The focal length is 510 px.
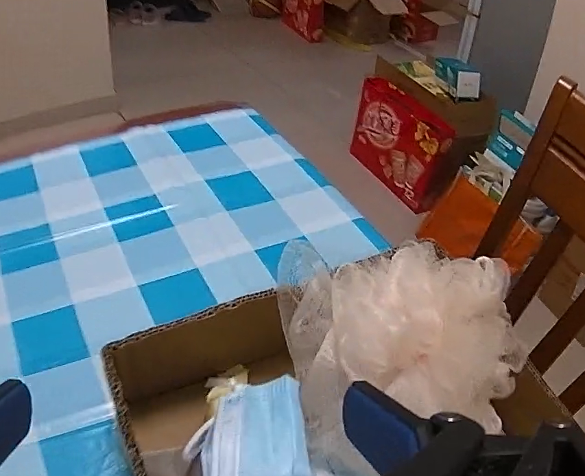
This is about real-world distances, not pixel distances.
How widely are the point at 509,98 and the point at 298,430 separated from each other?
2093 millimetres

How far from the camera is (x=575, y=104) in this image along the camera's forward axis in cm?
58.3

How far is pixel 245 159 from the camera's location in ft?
1.905

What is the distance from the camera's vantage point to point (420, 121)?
1.704 metres

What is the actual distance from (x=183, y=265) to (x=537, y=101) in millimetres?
1633

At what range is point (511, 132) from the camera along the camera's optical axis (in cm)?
151.4

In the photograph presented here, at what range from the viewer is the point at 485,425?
26.5 centimetres

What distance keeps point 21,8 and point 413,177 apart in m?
1.610

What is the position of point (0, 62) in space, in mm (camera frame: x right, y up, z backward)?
(-1129, 730, -1716)

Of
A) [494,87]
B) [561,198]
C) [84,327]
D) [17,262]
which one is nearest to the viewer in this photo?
[84,327]

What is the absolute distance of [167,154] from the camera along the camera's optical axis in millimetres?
573

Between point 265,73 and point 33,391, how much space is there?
2.468 metres

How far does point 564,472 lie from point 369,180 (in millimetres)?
1930

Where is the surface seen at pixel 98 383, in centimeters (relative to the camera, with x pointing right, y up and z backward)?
(-14.0, -10.7, -34.5)

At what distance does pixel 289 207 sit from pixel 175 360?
0.249 m

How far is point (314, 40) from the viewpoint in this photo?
305.9 cm

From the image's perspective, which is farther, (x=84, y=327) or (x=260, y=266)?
(x=260, y=266)

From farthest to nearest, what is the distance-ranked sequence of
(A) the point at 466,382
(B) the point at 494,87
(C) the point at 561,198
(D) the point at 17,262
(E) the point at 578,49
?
1. (B) the point at 494,87
2. (E) the point at 578,49
3. (C) the point at 561,198
4. (D) the point at 17,262
5. (A) the point at 466,382

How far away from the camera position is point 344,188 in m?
1.907

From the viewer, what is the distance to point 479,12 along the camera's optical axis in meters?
1.980

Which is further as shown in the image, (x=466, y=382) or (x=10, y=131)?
(x=10, y=131)

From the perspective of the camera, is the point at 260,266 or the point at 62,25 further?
the point at 62,25

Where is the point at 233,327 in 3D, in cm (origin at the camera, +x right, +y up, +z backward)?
(-3.7, -5.7, -32.5)
